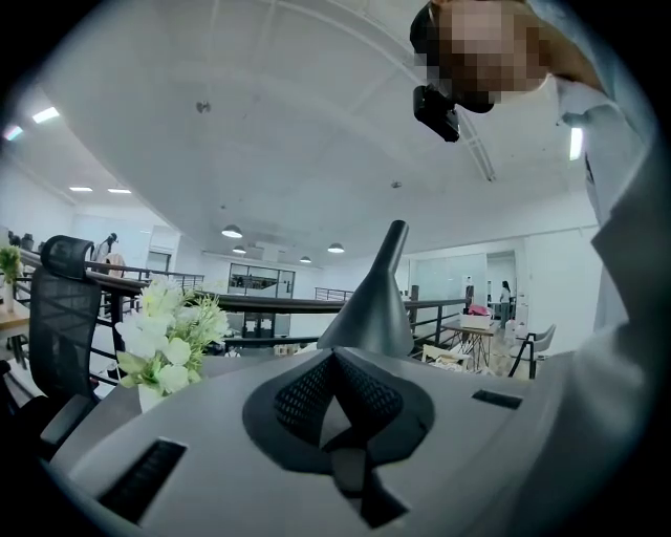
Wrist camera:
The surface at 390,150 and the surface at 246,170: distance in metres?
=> About 3.01 m.
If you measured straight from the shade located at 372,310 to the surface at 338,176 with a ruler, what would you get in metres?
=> Best guess: 3.68 m.
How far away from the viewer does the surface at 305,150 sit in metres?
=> Looks like 2.54 m.
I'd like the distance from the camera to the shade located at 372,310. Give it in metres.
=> Approximately 0.22 m.
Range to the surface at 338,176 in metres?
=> The depth is 3.25 m.
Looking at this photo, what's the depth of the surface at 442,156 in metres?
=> 2.19 m or so.
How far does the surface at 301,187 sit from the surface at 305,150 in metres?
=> 1.15 m
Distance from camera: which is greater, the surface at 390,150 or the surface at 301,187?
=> Looks like the surface at 301,187.
